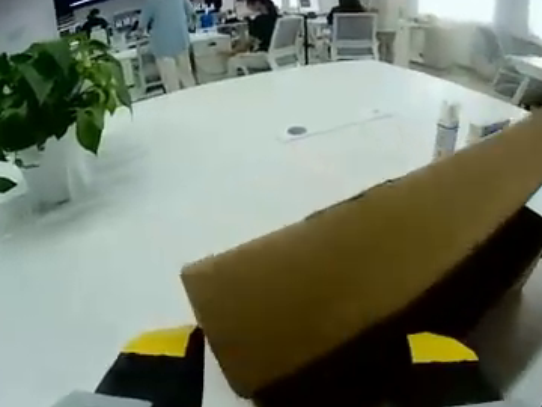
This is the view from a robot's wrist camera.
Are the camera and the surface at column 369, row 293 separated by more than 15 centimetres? no
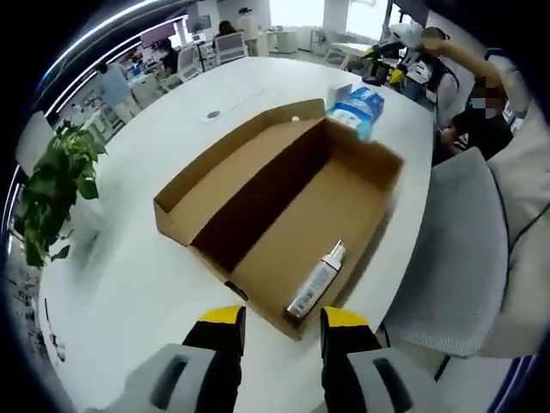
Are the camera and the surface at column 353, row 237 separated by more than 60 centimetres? no
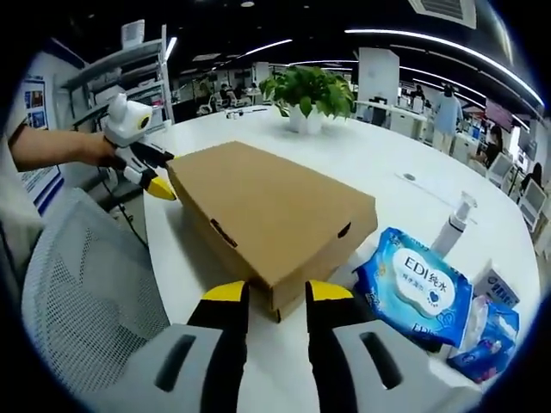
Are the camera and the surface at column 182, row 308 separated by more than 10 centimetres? yes
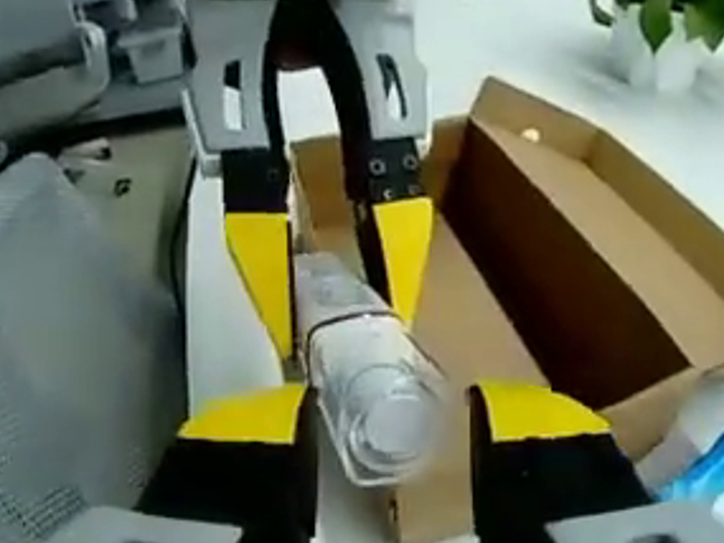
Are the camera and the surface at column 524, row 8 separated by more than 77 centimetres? yes
